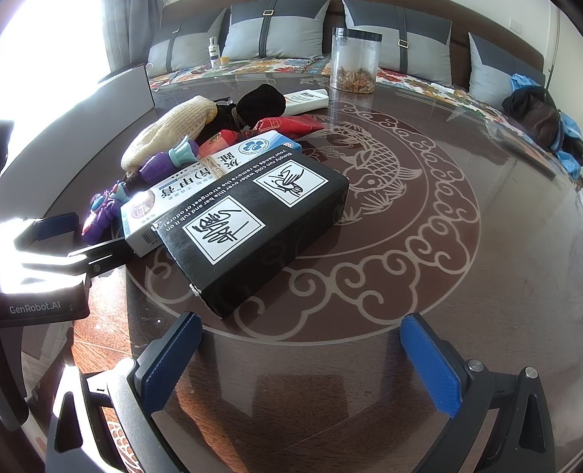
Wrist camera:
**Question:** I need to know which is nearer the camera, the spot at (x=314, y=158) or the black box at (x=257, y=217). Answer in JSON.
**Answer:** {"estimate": "black box at (x=257, y=217)"}

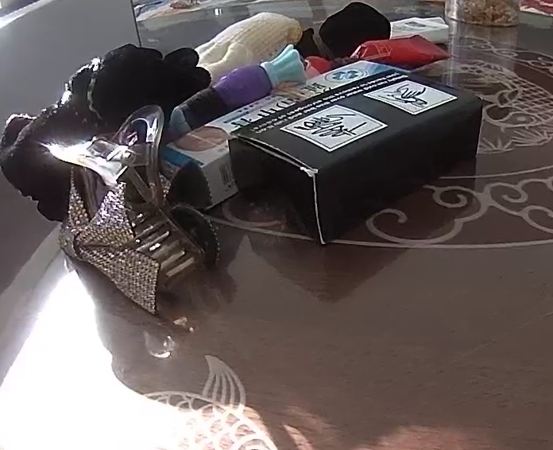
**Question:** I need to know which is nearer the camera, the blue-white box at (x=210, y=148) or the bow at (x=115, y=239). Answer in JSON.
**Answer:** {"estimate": "bow"}

